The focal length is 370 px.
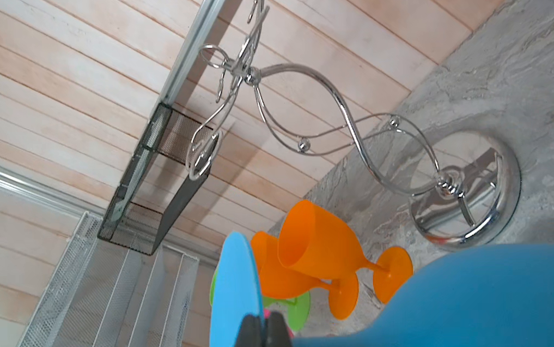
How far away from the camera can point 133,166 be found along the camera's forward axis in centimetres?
64.7

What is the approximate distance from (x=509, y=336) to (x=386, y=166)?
523 millimetres

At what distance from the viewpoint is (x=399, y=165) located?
0.61 metres

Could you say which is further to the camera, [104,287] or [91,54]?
[104,287]

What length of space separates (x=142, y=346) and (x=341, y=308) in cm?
46.7

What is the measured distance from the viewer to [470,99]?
1.719 ft

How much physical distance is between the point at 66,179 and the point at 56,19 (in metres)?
0.42

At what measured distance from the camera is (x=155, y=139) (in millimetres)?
630

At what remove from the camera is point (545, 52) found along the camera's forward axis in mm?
446

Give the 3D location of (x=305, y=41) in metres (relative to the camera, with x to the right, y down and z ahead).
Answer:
(0.049, -0.222, 0.628)

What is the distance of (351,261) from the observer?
19.03 inches

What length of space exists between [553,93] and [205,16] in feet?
1.57

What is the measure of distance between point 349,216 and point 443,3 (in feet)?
1.22

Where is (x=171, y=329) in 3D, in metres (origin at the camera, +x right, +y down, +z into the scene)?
(-0.240, 0.322, 0.864)

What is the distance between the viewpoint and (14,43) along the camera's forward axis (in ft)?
2.17

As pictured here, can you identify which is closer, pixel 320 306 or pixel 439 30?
pixel 439 30

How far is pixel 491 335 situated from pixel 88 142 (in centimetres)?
87.0

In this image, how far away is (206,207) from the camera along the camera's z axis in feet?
3.19

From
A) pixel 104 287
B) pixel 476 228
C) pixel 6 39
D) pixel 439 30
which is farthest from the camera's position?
pixel 104 287

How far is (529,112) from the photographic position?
0.44 meters

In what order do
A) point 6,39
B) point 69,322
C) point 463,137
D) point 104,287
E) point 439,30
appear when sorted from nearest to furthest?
point 463,137, point 439,30, point 6,39, point 69,322, point 104,287

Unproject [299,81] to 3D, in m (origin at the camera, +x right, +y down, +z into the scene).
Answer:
(0.041, -0.168, 0.689)

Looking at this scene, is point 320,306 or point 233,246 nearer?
point 233,246
